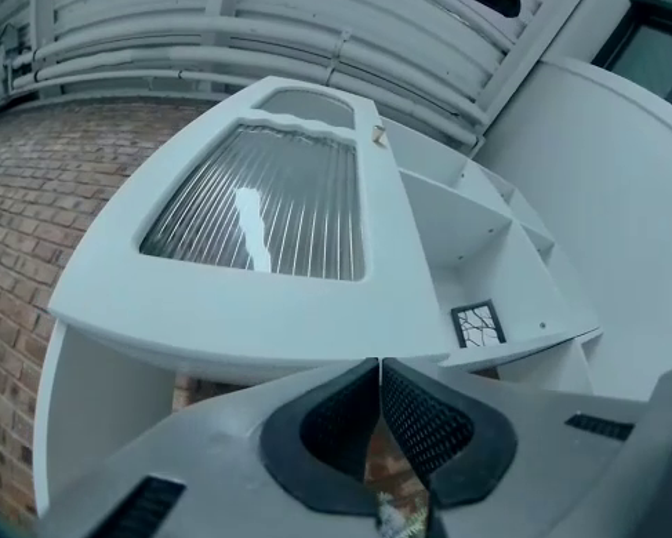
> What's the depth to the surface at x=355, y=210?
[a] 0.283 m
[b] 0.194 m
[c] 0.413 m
b
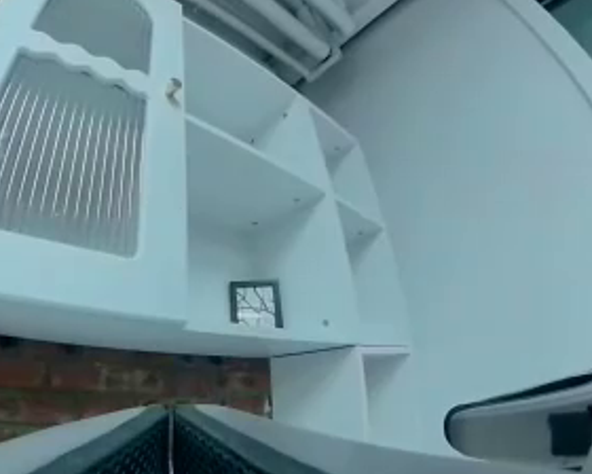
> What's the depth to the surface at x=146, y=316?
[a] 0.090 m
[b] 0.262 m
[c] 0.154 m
b
